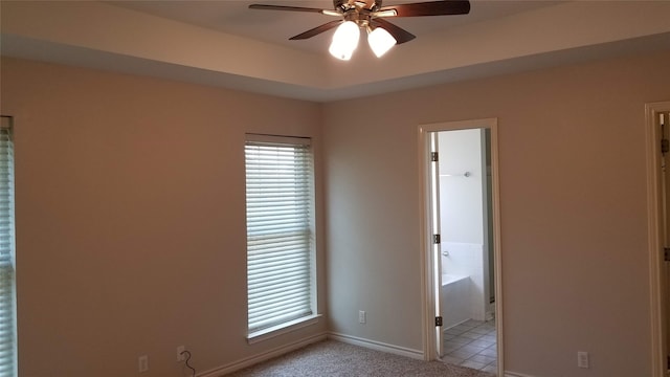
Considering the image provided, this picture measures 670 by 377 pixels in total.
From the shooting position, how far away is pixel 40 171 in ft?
10.8

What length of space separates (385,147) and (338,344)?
194 centimetres

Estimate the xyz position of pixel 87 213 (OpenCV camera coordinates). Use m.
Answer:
(-1.66, 0.16, 3.50)

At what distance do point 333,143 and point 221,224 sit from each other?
4.71ft

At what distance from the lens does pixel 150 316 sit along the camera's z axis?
3848 mm

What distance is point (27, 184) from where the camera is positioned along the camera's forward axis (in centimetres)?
323

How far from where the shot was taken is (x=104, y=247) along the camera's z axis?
11.8 feet

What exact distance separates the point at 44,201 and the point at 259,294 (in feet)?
6.52

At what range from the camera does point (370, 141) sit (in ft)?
15.9

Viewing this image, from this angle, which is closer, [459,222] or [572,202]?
[572,202]

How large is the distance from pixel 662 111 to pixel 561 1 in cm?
97

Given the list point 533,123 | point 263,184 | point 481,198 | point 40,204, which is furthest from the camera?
point 481,198

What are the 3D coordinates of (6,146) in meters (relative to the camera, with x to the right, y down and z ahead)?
(-2.02, -0.26, 3.22)

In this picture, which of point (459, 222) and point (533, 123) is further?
point (459, 222)

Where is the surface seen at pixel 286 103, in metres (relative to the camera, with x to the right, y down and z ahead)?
(-0.45, -0.79, 4.85)

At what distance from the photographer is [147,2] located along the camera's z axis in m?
3.15

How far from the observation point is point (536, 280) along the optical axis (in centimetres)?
393

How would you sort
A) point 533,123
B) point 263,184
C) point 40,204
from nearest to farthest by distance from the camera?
point 40,204 → point 533,123 → point 263,184

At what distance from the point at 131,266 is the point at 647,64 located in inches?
149

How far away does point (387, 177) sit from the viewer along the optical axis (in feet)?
15.6

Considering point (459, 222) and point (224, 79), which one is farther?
point (459, 222)

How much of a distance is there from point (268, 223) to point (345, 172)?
2.96 ft

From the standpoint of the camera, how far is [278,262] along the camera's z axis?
15.9 feet
